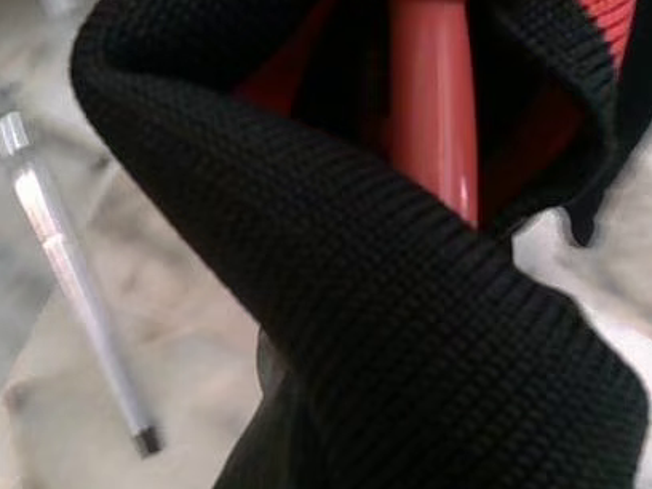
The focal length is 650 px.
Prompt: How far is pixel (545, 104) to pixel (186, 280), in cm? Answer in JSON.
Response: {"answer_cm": 81.9}

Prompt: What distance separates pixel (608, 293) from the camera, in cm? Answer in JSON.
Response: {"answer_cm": 84.6}

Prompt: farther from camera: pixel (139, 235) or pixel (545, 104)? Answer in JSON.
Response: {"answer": "pixel (139, 235)"}

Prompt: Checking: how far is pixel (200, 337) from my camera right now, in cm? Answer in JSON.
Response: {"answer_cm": 81.6}

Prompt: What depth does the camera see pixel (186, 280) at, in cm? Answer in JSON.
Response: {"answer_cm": 86.3}

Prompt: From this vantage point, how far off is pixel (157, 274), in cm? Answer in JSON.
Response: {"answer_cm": 86.8}

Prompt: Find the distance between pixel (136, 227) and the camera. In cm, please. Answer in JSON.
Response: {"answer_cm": 91.1}

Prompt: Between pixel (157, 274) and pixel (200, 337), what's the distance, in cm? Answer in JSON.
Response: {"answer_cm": 11.5}

